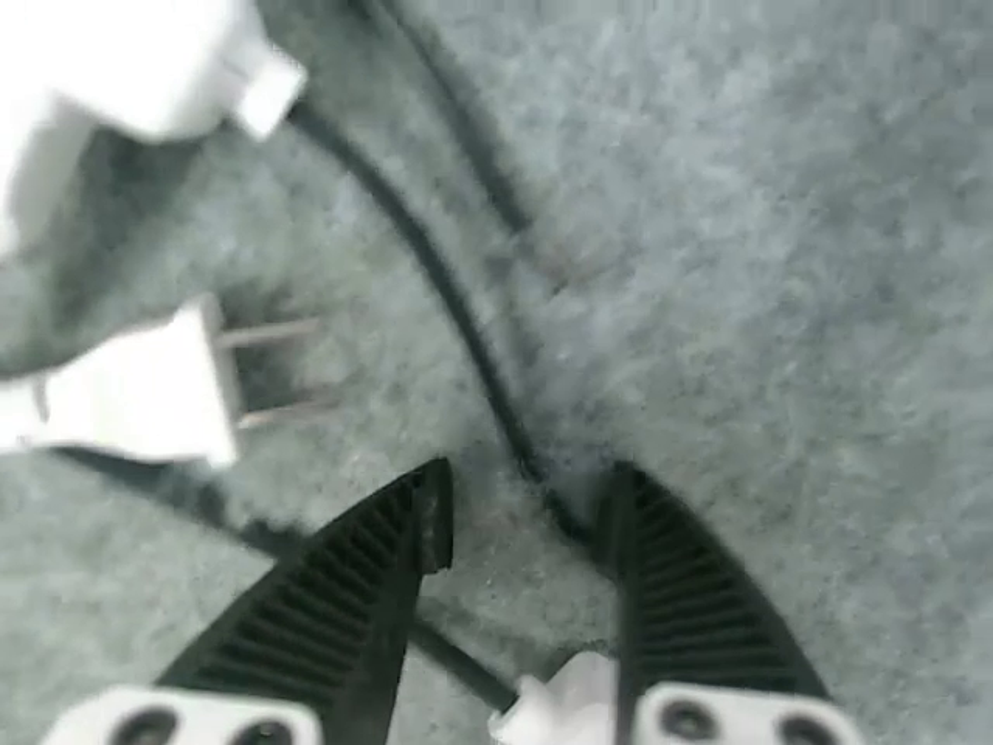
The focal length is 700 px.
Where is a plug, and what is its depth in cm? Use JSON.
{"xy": [141, 396], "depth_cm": 9.7}
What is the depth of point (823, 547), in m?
0.13
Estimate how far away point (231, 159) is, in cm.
10.2
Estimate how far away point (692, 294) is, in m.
0.12
